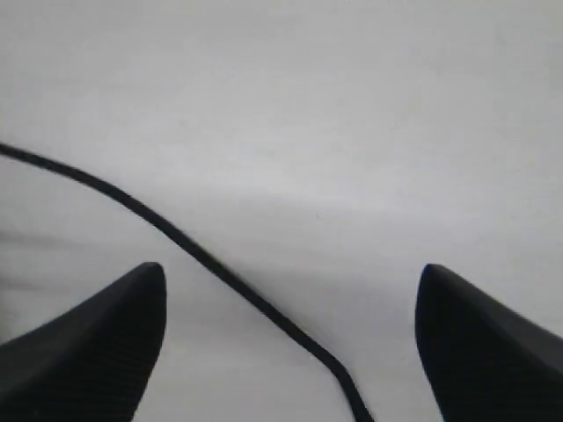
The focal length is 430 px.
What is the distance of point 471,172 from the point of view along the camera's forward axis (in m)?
0.30

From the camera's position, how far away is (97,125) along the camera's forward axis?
11.42 inches

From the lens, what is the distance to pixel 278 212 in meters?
0.29

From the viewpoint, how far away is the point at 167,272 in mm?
280

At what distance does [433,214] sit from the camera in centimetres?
29.5

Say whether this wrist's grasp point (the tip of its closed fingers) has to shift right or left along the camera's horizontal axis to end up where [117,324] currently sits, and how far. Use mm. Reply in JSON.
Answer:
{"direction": "left", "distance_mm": 35}

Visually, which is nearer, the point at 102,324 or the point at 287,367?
the point at 102,324

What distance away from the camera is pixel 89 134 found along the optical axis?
0.29 m

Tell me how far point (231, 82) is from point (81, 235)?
141mm

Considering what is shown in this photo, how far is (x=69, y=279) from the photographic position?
0.903 feet

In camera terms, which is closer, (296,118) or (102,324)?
(102,324)

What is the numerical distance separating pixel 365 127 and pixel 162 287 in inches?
8.50

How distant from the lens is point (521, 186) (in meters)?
0.30

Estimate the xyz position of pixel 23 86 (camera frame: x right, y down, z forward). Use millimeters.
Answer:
(-171, -71, 291)

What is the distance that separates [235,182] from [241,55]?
8.8 cm

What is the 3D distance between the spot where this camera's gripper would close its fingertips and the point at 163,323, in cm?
3.3

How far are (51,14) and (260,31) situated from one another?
143mm

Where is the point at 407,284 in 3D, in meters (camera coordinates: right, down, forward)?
(0.085, 0.061, 0.291)

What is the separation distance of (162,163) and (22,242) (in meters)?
0.10

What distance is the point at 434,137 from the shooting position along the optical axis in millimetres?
301

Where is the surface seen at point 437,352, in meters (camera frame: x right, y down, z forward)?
(0.038, 0.039, 0.105)

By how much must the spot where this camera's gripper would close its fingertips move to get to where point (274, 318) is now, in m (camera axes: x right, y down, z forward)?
(-0.005, 0.048, 0.163)

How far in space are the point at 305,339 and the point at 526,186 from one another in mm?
183

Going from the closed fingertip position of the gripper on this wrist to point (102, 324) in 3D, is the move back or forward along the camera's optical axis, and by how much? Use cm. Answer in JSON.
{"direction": "back", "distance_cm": 3.8}
